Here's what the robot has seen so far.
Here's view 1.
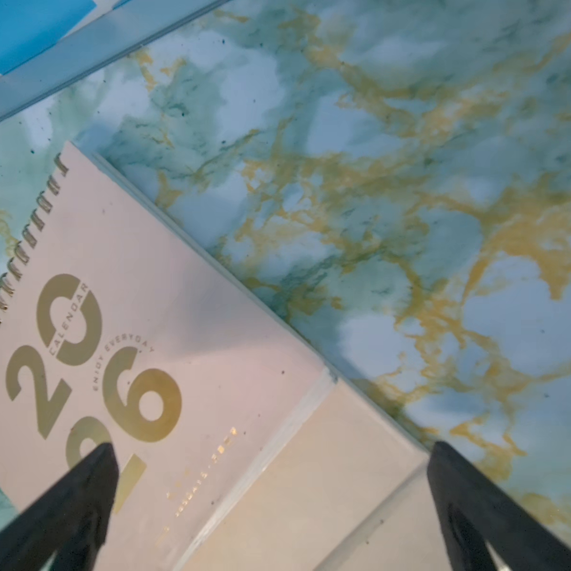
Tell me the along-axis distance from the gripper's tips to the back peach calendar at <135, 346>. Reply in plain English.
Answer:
The approach depth from the fingertips to the back peach calendar at <135, 346> is about 40 mm.
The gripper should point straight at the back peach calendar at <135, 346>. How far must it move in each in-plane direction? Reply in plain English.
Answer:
To point right at the back peach calendar at <135, 346>, I need to shift 52 mm left and 8 mm up.
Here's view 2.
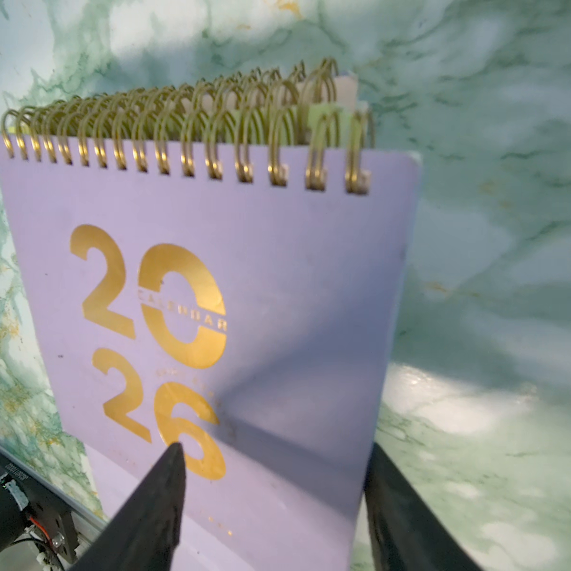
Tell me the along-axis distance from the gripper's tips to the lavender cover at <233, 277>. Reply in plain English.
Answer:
Along where the gripper points, the separation between its tips and the lavender cover at <233, 277> is 7 mm.
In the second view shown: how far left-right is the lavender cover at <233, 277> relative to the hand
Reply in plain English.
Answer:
I need to move sideways to line up with the lavender cover at <233, 277>, and the move is 8 mm left.
